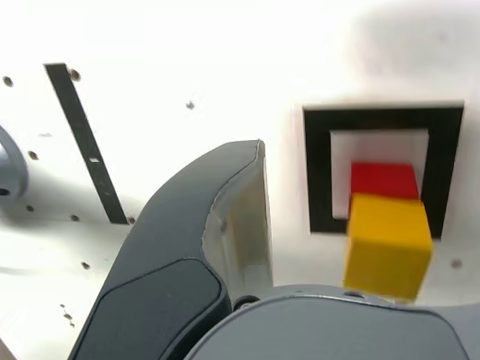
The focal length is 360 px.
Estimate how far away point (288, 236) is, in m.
0.297
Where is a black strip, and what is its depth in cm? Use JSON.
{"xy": [58, 75], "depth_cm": 26.7}
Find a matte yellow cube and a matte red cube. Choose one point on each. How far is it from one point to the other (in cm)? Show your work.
Matte yellow cube: pixel (390, 243), depth: about 18.3 cm
Matte red cube: pixel (392, 180), depth: about 22.7 cm
Offset across the image: about 3.6 cm
Depth offset = 22.7 - 18.3 = 4.4 cm
Distance = sqrt(offset across the image^2 + depth offset^2) = sqrt(3.6^2 + 4.4^2) = 5.7 cm
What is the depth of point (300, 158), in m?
0.258
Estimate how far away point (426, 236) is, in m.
0.185
